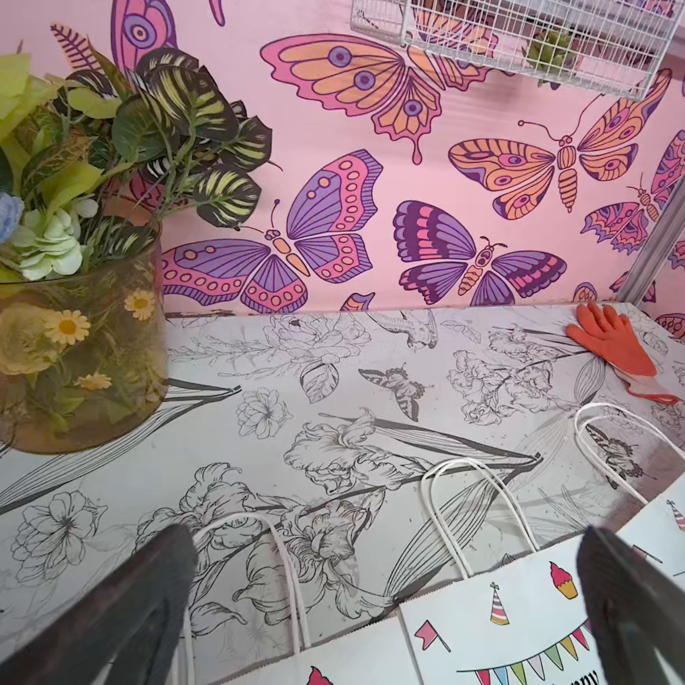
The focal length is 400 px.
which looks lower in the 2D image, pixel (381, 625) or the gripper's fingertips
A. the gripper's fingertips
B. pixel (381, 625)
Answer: B. pixel (381, 625)
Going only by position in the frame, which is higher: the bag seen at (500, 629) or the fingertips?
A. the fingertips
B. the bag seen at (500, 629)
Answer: A. the fingertips
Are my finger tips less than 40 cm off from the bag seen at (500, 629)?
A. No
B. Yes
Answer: B. Yes
